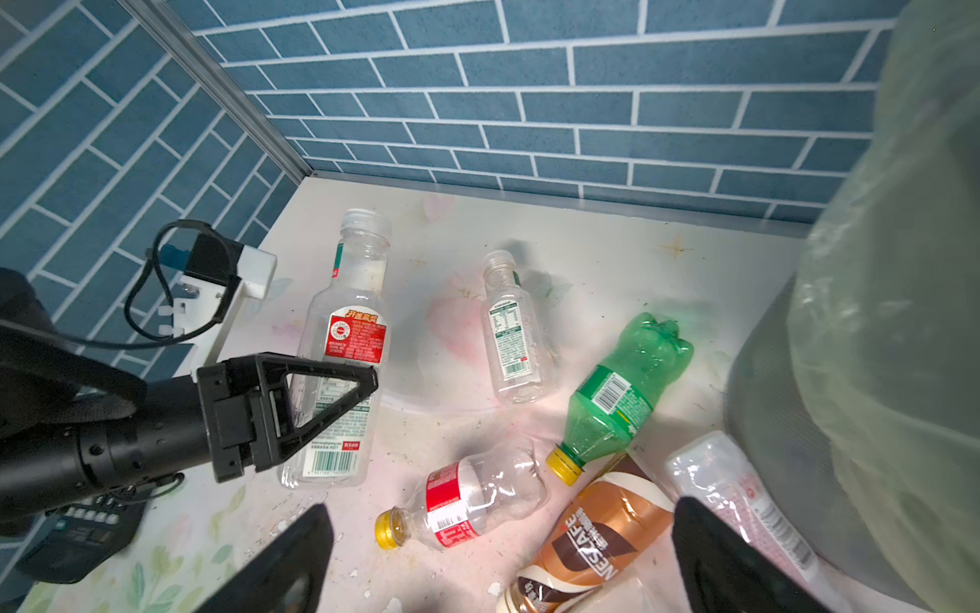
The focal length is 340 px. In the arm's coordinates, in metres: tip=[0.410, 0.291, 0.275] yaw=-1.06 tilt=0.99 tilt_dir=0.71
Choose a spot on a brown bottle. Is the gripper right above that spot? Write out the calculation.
Brown bottle: at (596, 527)
Spot straight below the gripper: (571, 520)
Gap right in the picture ≈ 0.019 m
Gap up in the picture ≈ -0.005 m
Picture right, in the arm's axes = (cos(yaw), sin(yaw)) = (cos(-1.06), sin(-1.06)) = (0.489, -0.872)
Picture up, in the arm's axes = (-sin(yaw), cos(yaw)) = (0.872, 0.489)
Move = gap right × picture right + gap up × picture up = 0.019 × (0.489, -0.872) + (-0.005) × (0.872, 0.489) = (0.005, -0.019) m
New position = tip + move = (0.410, 0.291) + (0.005, -0.019) = (0.415, 0.272) m
Length of the move = √(0.005² + (-0.019)²) = 0.01965 m
Lined up (within 0.02 m)? 0.01965 < 0.02, so yes
